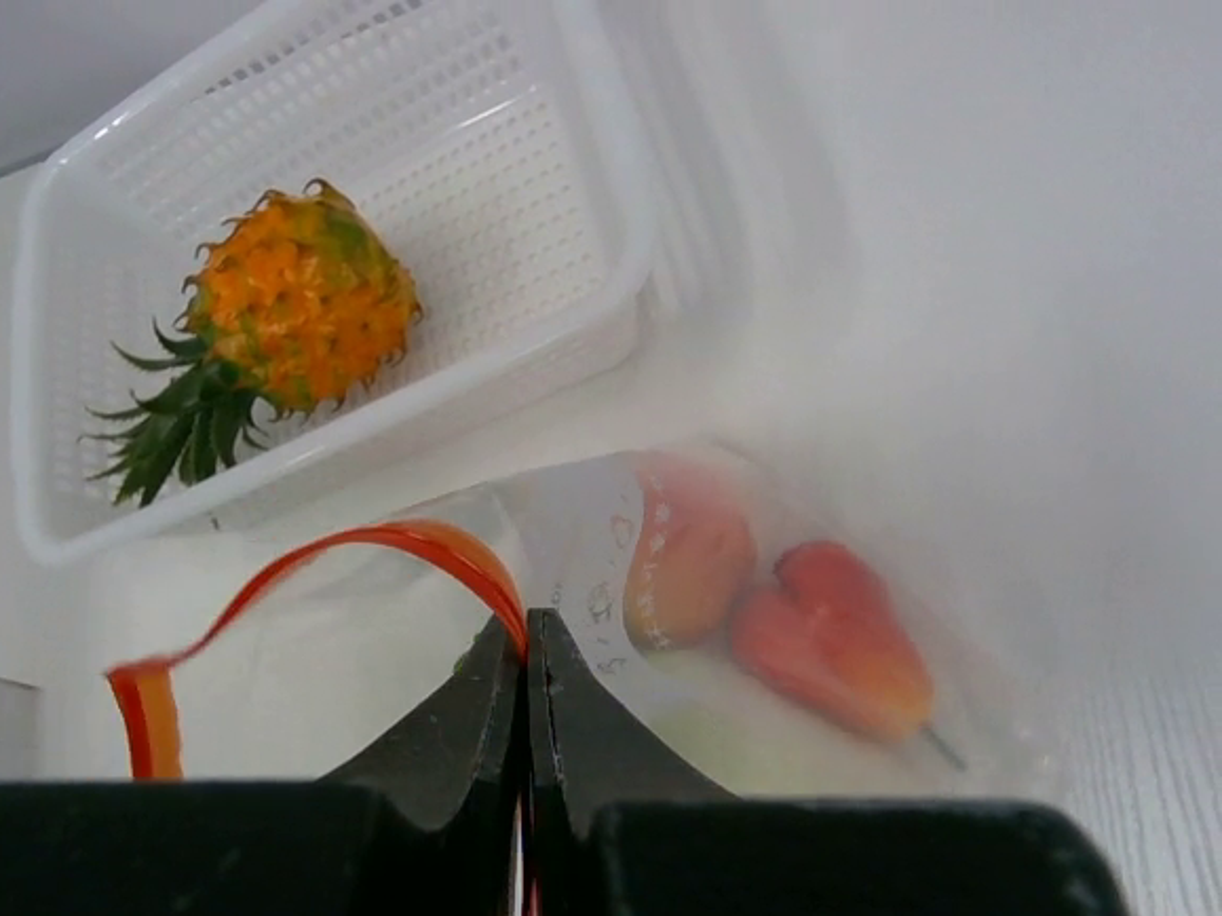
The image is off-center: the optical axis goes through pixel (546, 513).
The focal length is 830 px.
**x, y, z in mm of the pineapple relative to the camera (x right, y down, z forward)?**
(-115, -97, 386)

